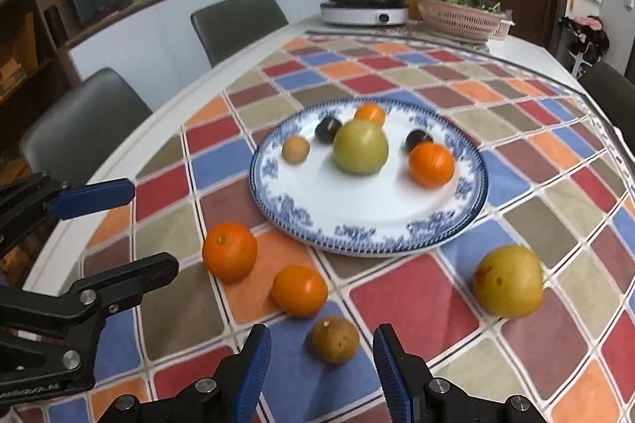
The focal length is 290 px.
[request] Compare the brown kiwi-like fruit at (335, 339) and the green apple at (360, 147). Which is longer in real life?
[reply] green apple
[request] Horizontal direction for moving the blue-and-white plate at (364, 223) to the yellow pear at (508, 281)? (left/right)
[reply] right
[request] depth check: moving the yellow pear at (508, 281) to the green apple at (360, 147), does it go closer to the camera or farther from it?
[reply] farther
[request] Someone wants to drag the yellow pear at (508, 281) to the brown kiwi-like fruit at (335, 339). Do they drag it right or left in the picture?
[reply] left
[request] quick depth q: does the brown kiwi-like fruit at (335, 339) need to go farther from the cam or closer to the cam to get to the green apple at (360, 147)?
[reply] farther
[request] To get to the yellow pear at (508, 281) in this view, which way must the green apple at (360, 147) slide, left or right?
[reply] right
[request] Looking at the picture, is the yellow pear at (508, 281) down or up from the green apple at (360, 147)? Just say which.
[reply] down
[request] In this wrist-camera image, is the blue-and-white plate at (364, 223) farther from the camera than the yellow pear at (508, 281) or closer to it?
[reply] farther
